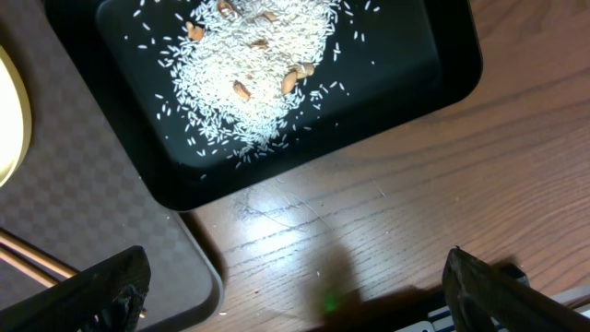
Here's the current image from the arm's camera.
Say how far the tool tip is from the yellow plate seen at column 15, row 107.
11.7 in away.
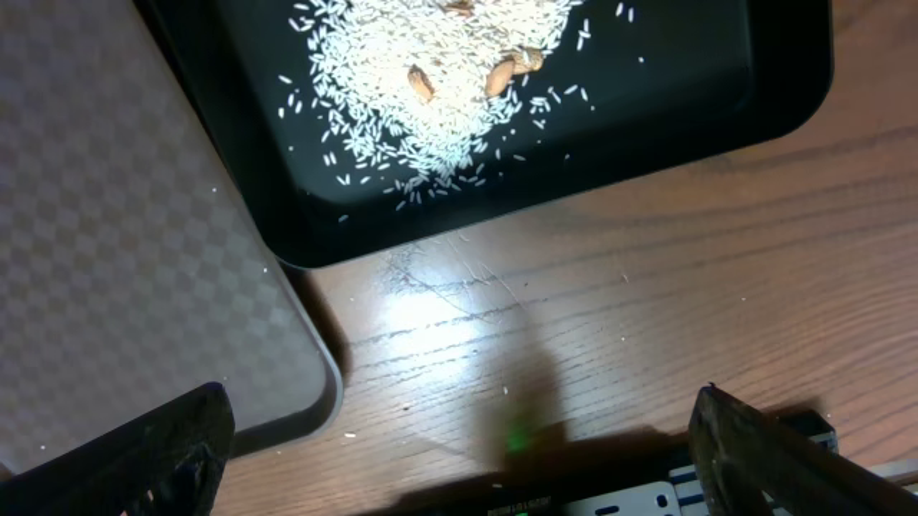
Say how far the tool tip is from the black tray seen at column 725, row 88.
9.2 in away.
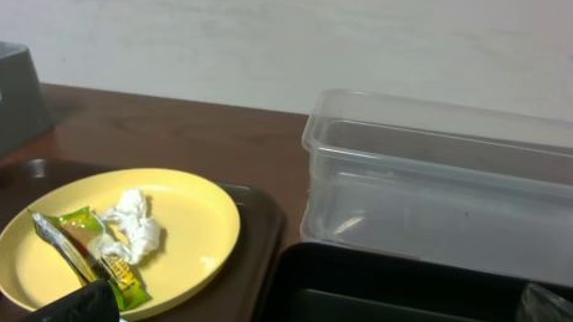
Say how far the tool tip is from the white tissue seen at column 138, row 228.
10.8 in away.
